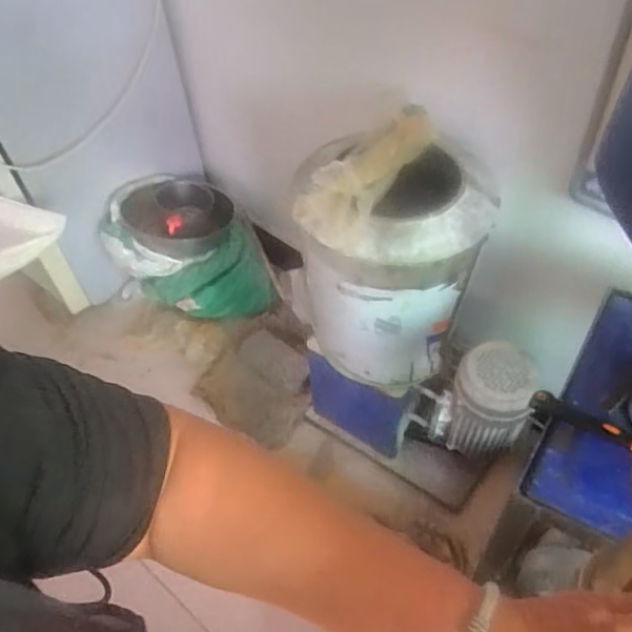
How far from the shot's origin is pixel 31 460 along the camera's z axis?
0.251 metres

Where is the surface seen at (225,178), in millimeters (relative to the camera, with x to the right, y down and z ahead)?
(-297, -450, 2074)

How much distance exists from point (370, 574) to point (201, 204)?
1.790 metres

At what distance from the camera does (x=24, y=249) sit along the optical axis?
62.69 inches

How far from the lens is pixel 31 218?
1627 millimetres

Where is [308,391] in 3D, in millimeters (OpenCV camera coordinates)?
(-19, 233, 1758)

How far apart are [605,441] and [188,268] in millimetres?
1272

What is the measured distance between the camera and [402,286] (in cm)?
101.2

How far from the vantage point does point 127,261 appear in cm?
178.2

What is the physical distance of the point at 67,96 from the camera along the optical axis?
169.4 centimetres

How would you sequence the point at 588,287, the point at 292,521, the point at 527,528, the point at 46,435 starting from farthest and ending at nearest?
the point at 588,287, the point at 527,528, the point at 292,521, the point at 46,435

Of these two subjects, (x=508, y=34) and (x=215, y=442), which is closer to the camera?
(x=215, y=442)

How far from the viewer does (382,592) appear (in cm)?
29.5

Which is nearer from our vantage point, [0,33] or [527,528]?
[527,528]

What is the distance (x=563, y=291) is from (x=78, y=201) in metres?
1.408

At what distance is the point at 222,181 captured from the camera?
6.851 feet

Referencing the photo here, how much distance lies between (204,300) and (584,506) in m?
1.492

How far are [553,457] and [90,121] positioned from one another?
1.563 metres

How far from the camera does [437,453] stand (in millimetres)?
1462

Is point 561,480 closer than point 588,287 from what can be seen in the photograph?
Yes

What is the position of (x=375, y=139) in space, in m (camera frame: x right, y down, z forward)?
(0.109, -0.304, 1.073)

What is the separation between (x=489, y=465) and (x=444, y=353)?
0.986ft

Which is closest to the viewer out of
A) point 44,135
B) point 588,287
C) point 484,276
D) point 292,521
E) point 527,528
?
point 292,521
